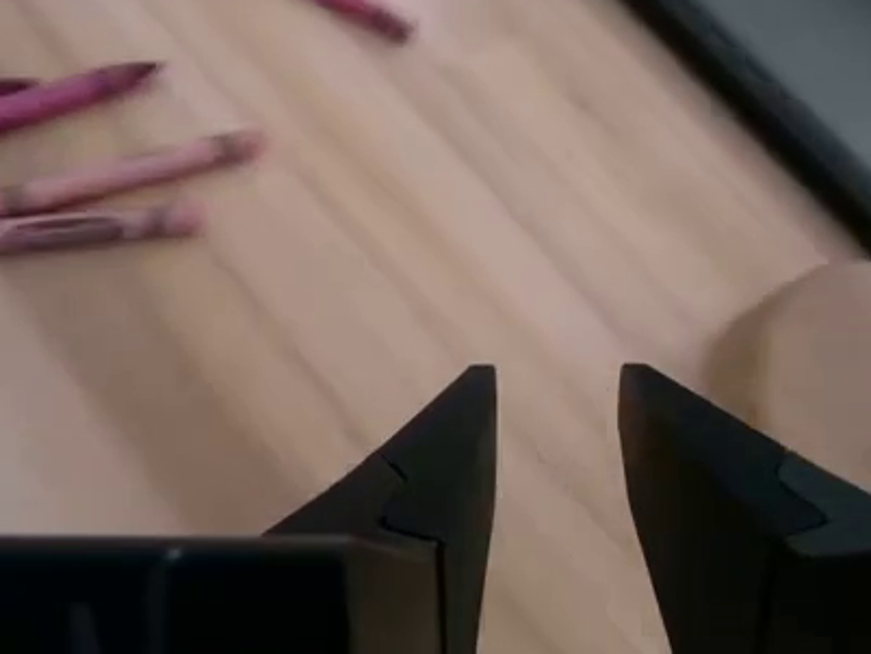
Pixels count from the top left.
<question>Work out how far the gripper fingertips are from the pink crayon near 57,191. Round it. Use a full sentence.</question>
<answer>The gap between the jaw tips and the pink crayon near 57,191 is about 17 centimetres.</answer>
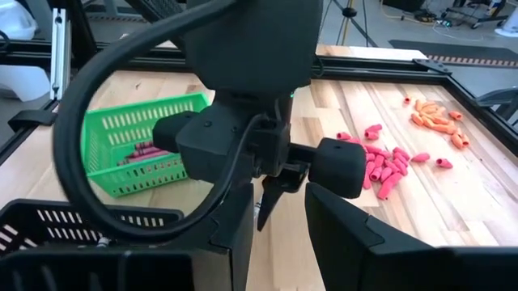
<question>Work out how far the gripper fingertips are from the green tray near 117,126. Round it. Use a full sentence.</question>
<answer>The gap between the jaw tips and the green tray near 117,126 is about 31 centimetres.</answer>
